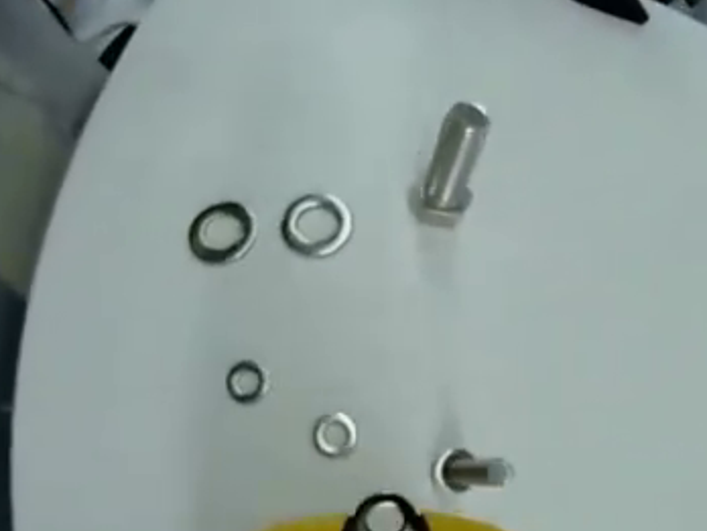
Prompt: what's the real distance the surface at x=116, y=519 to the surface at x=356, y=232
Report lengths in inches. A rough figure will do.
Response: 7

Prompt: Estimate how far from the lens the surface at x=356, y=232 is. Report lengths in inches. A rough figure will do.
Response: 8

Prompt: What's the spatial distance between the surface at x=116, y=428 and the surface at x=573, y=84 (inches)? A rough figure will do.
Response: 15

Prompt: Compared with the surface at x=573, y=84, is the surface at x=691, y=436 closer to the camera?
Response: Yes.

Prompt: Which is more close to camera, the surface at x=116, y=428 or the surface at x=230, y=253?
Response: surface at x=116, y=428

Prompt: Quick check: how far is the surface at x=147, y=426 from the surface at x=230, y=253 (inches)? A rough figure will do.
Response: 4

